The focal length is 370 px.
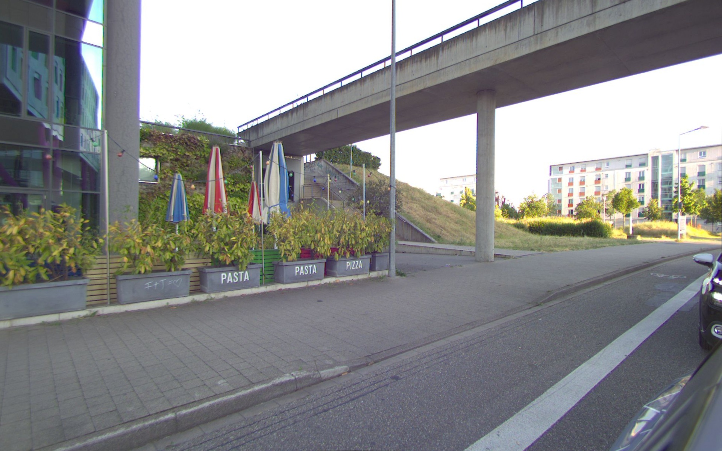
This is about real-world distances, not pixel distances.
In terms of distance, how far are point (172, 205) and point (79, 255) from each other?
34.8ft

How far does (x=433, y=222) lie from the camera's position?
23.1 m

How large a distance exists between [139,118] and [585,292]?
976 centimetres

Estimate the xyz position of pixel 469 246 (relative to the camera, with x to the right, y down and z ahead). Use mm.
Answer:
(5212, 1113, 17191)

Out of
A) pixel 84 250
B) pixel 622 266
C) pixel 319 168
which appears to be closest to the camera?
pixel 84 250

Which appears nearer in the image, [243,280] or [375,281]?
[243,280]

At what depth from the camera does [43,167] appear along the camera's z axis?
37.9 feet

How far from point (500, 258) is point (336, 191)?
1527cm

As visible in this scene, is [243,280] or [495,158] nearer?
[243,280]

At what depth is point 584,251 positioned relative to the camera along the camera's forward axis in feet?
50.4

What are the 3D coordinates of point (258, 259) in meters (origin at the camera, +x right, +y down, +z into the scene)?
(-1.94, 0.73, 7.42)

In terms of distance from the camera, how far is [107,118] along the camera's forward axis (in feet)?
24.1

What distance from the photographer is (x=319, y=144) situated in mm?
21009

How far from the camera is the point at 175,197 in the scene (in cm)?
1551

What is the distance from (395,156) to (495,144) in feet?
16.6

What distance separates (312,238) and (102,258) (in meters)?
3.54

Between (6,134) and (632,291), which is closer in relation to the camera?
(632,291)

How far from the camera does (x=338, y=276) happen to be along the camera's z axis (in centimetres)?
816

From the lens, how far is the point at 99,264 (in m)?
5.72

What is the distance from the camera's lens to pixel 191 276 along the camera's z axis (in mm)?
6641

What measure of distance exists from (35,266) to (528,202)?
250 ft

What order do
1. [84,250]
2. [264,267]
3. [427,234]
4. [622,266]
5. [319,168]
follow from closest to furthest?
[84,250]
[264,267]
[622,266]
[427,234]
[319,168]

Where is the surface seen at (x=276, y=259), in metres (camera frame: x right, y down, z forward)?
(-1.64, 0.76, 7.70)
